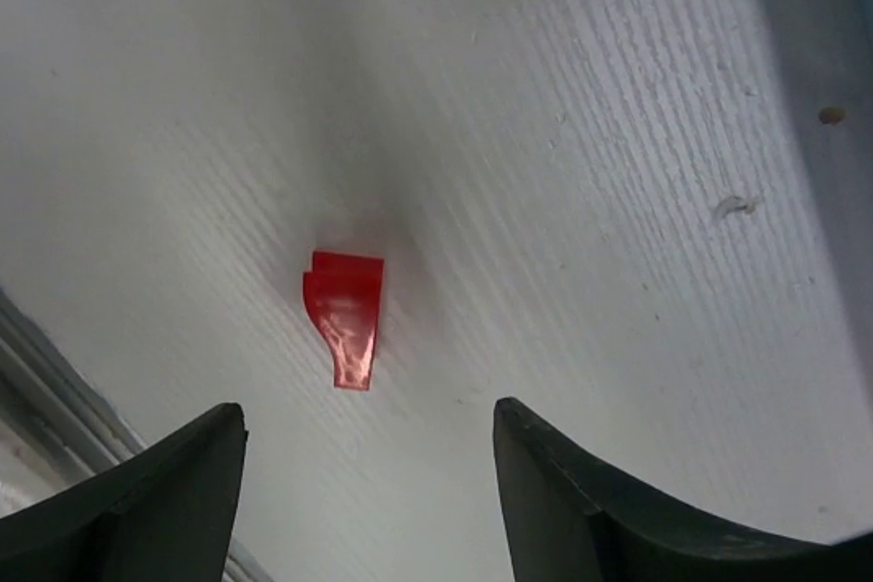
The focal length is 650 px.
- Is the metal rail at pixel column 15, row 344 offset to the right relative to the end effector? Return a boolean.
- False
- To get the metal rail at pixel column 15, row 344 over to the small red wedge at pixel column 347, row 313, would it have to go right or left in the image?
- Right
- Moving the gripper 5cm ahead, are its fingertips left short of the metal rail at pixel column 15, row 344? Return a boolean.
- False
